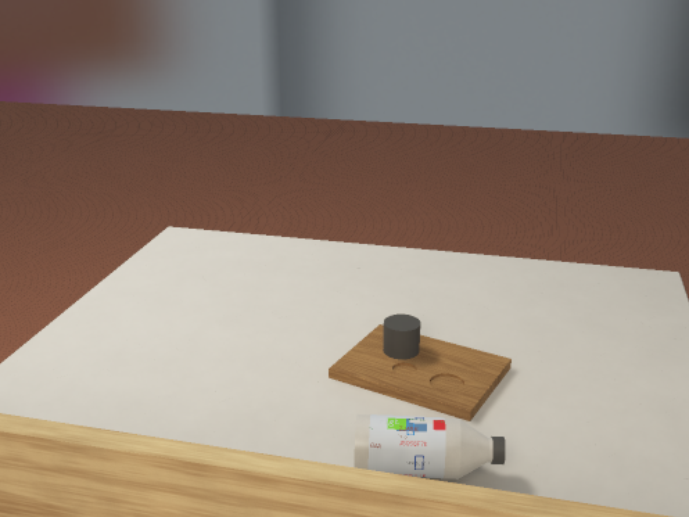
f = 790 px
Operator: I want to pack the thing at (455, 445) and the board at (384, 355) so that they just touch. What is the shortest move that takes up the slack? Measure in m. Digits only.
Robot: 0.073
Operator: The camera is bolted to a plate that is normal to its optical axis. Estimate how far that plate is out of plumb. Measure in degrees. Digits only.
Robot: 23
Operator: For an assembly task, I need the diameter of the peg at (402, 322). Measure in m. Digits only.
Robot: 0.050
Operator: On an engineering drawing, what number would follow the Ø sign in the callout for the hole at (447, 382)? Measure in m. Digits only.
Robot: 0.045
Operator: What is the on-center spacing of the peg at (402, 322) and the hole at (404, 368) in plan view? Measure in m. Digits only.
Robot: 0.049
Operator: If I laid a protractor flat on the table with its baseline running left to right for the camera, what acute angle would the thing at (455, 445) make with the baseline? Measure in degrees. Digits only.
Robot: 4
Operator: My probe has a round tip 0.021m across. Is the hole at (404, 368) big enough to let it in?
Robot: yes
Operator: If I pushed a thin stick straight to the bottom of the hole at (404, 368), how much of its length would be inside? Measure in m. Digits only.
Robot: 0.004
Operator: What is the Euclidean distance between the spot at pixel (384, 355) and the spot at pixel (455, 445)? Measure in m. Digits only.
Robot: 0.267
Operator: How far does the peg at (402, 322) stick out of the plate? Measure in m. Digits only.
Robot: 0.044
